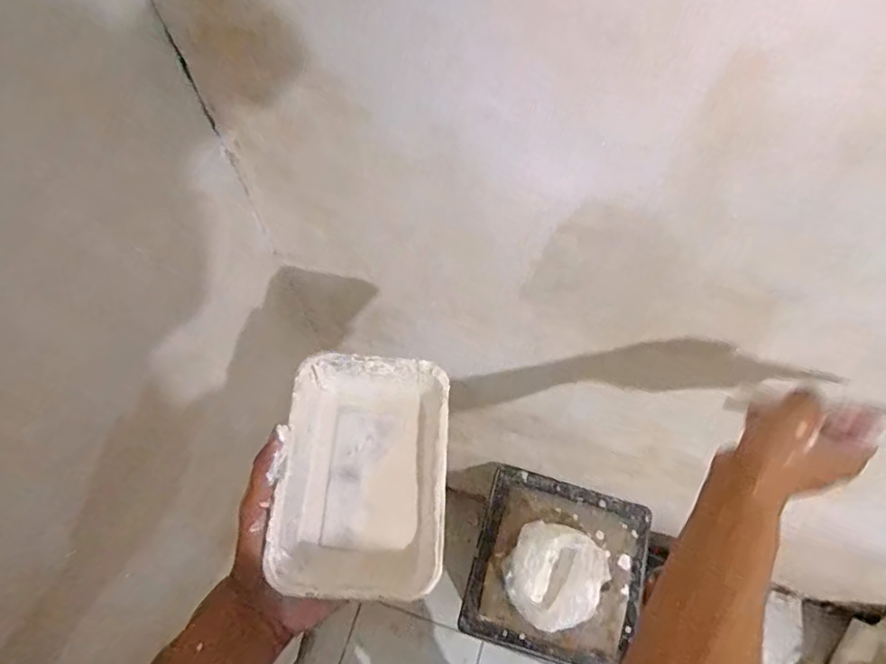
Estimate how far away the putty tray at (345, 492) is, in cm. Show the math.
Opposite edges: (356, 354), (356, 600)
Physical size ≈ 18.1 cm
Size in the image = 600 - 354 = 246 px
Focal length ≈ 530 px
Depth = focal length * physical size / size in the image = 530 * 18.1 / 246 = 39.0 cm
